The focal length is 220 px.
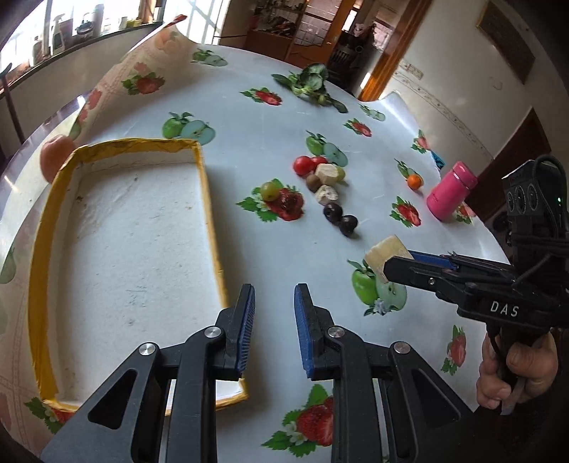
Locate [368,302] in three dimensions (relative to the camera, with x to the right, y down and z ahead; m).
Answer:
(0.111, 0.081, 0.232)

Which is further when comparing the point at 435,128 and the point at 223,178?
the point at 435,128

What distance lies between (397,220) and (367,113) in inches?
16.76

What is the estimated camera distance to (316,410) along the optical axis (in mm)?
153

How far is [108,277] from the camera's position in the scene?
0.170 metres

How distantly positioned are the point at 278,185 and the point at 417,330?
0.920 feet

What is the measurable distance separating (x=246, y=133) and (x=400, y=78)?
2193mm

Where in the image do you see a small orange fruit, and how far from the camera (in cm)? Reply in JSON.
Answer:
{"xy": [414, 181], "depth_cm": 40.6}

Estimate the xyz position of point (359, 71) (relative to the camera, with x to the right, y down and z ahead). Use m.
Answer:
(1.121, -2.135, 2.136)

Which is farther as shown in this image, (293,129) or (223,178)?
(293,129)

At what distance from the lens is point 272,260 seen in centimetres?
23.9

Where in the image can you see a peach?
[53, 156]

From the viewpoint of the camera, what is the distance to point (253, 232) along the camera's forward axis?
253 millimetres

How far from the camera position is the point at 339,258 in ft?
0.861

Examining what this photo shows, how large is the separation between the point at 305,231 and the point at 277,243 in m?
0.044

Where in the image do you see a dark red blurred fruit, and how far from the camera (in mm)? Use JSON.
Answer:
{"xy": [289, 203], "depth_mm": 294}

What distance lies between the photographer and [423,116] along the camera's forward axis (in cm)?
167.5

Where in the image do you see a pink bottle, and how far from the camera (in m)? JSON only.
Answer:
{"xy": [450, 194], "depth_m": 0.342}

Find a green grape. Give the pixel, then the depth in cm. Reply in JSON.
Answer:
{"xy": [270, 190], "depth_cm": 27.3}

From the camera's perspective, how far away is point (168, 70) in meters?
0.334

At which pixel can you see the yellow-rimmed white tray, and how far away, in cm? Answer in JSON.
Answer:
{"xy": [209, 220], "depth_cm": 19.8}

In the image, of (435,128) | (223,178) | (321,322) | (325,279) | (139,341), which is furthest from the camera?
(435,128)

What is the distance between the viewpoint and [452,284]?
0.285ft
